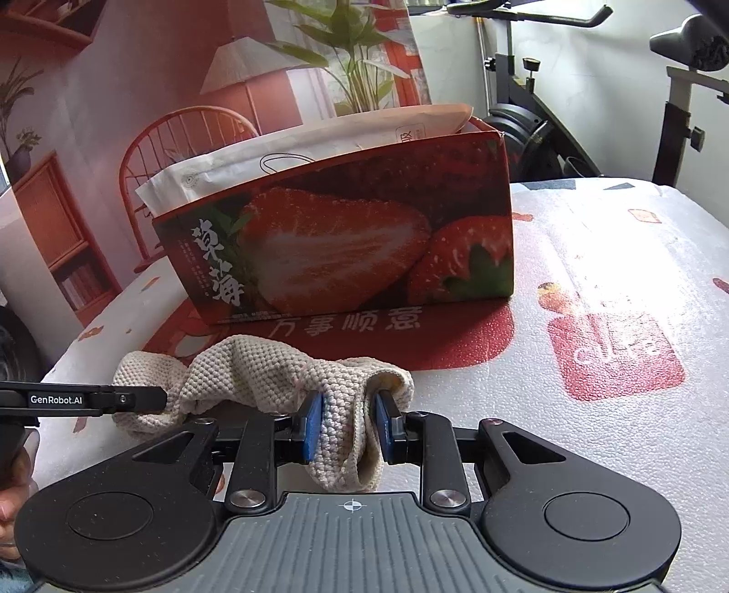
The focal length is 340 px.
Which sits further from the lens, the spot at 304,45 or the spot at 71,335?
The spot at 71,335.
From the camera, how far is the spot at 58,286? Give it in millimetres.
754 mm.
If I'm looking through this camera, how far away is the spot at 253,119? Give it in millimetres.
740 mm.
So which is further, the spot at 633,292 or the spot at 406,91?
The spot at 406,91.
I want to know how far the spot at 135,98 is from the camera. Give it in millimetres.
601 mm.
Not the pixel distance, the real one: how far is the spot at 58,286 from the spot at 253,119? Give it in millimetres.
764 mm.
The spot at 633,292 is how far from the spot at 135,98? Give it in millimetres.
1021 mm.
